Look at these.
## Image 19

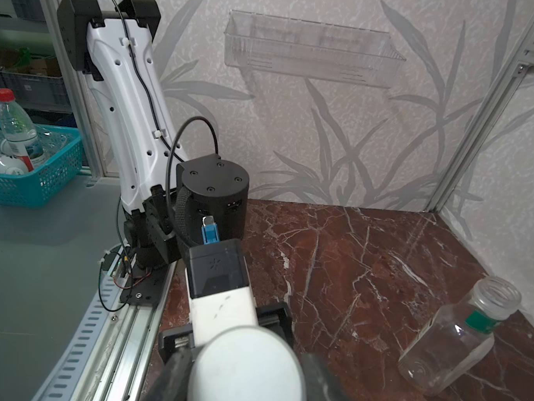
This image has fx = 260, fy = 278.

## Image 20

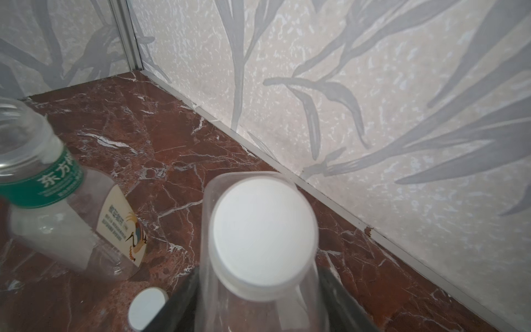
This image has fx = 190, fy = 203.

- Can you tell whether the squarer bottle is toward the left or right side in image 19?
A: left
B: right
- B
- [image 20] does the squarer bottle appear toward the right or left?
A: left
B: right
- A
